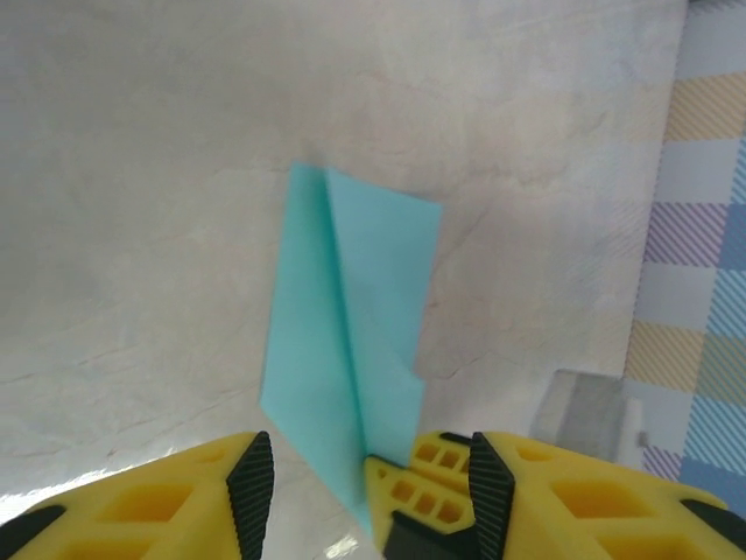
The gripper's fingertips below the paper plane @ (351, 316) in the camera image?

Yes.

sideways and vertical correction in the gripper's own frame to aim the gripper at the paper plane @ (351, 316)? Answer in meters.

0.007 m to the left, 0.034 m down.

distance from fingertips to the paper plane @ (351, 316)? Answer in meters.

Roughly 0.119 m.

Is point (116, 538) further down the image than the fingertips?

Yes.

